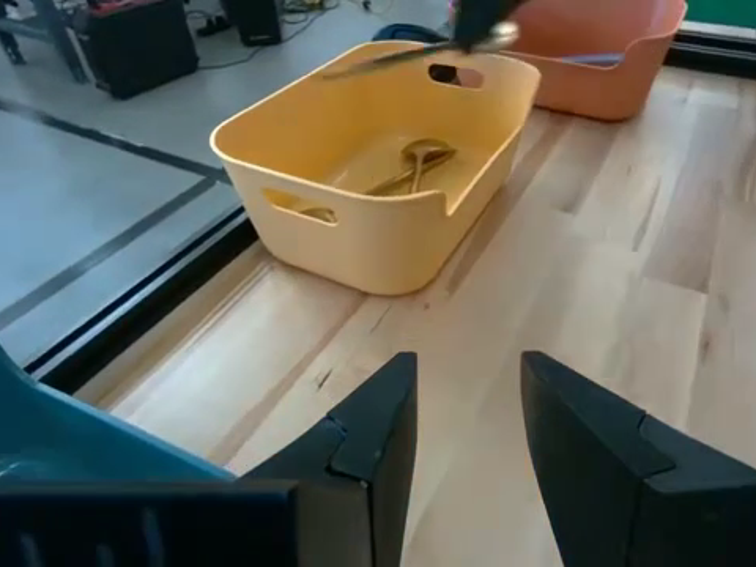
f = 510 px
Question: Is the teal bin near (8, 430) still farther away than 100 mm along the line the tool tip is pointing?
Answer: no

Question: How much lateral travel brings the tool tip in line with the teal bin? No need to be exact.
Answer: left 184 mm

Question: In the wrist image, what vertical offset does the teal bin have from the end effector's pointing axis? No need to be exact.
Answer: down 72 mm

